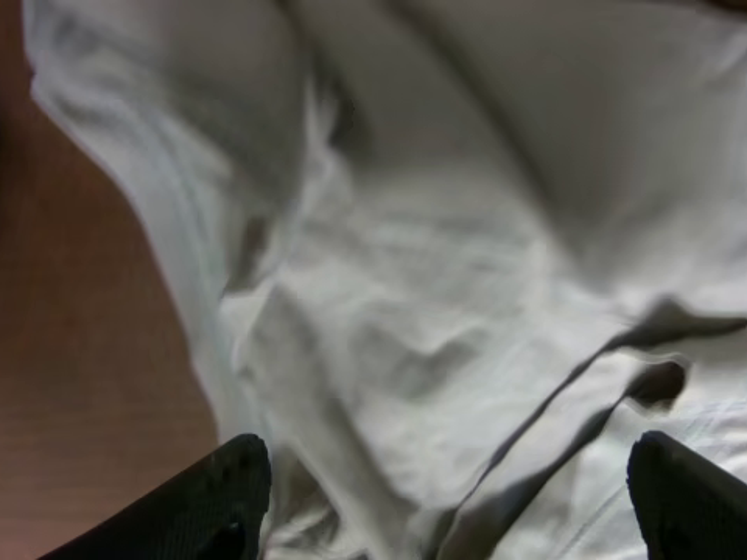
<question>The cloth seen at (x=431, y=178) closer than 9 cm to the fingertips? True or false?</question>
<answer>true</answer>
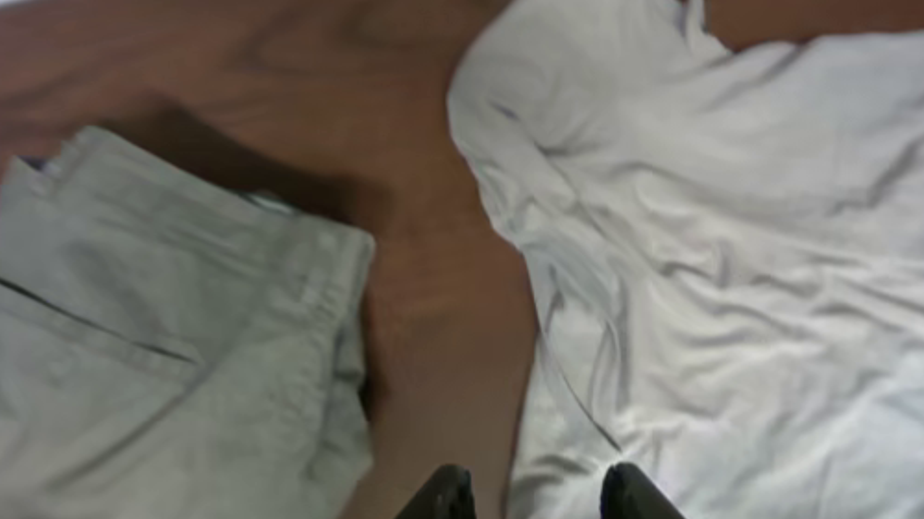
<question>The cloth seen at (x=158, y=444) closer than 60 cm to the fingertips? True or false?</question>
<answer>true</answer>
